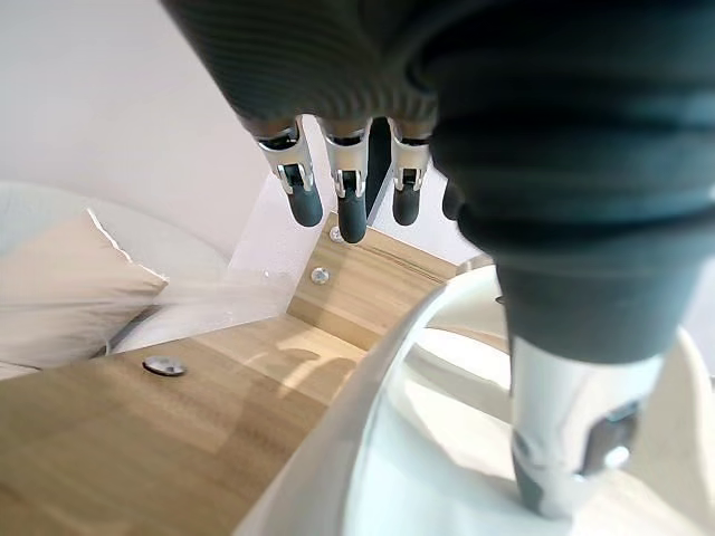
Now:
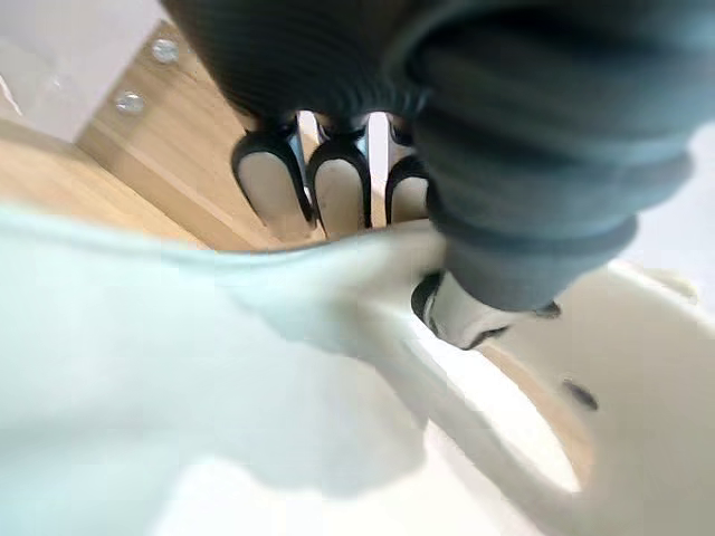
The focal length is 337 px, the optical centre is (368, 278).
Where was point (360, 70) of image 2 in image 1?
on the gripper
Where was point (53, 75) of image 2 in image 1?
[268, 271]
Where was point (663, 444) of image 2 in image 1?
out of view
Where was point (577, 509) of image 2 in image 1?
out of view
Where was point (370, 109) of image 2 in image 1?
on the gripper
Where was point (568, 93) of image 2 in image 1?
on the gripper
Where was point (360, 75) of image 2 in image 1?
on the gripper
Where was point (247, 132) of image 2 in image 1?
on the gripper
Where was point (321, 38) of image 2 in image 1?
on the gripper
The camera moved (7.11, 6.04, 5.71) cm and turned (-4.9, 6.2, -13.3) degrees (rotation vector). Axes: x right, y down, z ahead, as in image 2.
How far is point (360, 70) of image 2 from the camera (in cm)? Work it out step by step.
Same point in image 1: it moves with the camera, so can't triangulate
Depth by eye ≈ 4.8 cm
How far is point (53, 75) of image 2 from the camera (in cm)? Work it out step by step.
Same point in image 1: (268, 271)
Lens distortion: small
Without the rotation = (268, 271) rotated by (4.9, -6.2, 13.3) degrees = (234, 213)
Disparity in x = 234 − 53 = 181 px
Pixels from centre = 234 − 368 = -134 px
Depth = (focal length × move right − pixels from centre × move ahead) / disparity = (337 × 7.11 − (-134) × 5.71) / 181 = (2396.07 − (-765.14)) / 181 = 3161.21 / 181 = 17.5 cm
